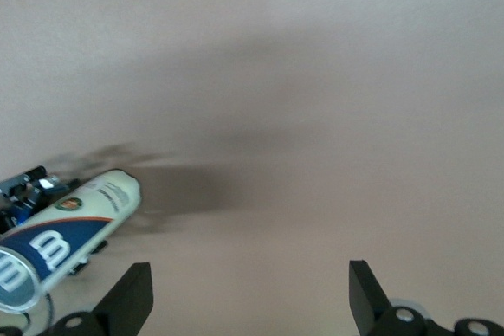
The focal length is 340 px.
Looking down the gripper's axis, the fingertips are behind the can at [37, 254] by 169 mm.
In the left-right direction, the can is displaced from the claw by 227 mm to the left.
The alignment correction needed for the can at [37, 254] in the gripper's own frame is 227 mm to the left and 71 mm down.
